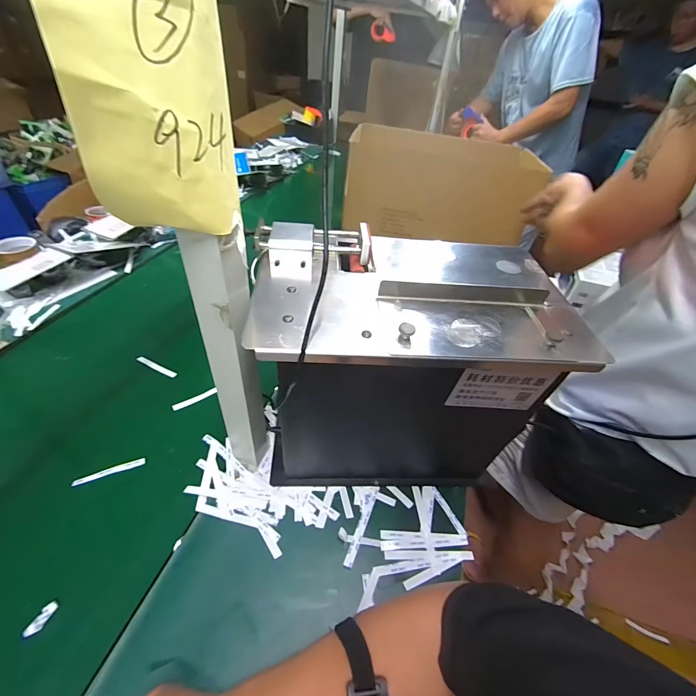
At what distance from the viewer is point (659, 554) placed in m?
1.266

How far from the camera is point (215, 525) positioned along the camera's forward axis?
442 millimetres

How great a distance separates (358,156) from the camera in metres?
0.866

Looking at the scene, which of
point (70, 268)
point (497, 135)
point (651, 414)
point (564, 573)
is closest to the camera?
point (651, 414)

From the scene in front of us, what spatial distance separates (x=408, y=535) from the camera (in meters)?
0.460

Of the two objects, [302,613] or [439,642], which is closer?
[439,642]

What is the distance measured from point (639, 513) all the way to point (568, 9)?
1.587m

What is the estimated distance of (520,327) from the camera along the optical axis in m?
0.331

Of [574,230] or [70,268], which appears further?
[70,268]

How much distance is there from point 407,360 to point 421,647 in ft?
0.904

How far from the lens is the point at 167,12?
0.572ft

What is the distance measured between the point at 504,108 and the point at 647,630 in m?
2.026

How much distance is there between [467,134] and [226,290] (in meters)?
1.588

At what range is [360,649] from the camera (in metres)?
0.321

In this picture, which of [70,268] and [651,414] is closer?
[651,414]

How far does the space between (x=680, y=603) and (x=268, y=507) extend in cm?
163.4

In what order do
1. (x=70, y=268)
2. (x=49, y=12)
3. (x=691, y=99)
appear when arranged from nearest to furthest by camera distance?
1. (x=49, y=12)
2. (x=691, y=99)
3. (x=70, y=268)

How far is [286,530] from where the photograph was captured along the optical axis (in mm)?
449

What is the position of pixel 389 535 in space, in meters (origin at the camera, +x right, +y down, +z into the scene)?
(0.056, 0.252, 0.456)

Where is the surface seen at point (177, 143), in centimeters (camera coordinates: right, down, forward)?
(-10.3, -12.4, 20.6)

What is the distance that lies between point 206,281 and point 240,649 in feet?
1.271

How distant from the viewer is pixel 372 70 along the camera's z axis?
2177mm

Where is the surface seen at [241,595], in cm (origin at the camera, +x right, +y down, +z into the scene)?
(-12.4, 28.8, 39.5)
